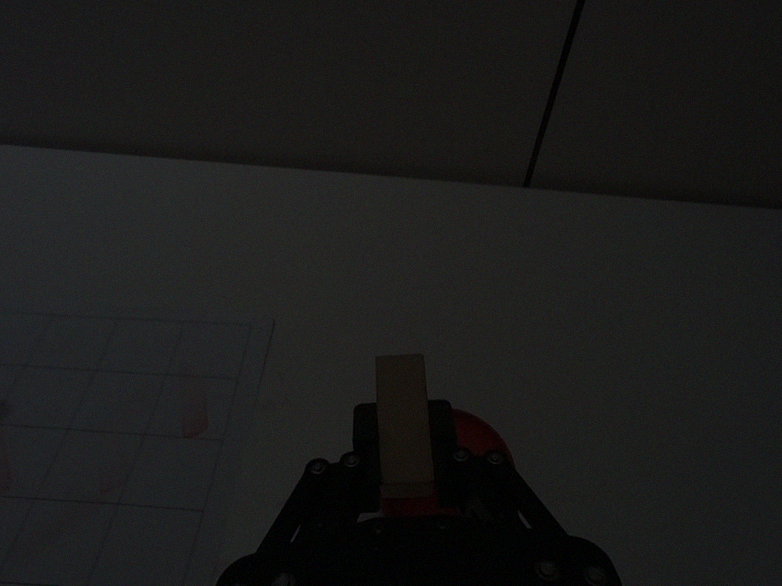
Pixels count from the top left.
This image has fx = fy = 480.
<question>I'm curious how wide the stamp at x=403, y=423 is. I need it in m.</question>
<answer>0.017 m</answer>
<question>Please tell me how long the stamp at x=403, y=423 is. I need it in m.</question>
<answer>0.046 m</answer>
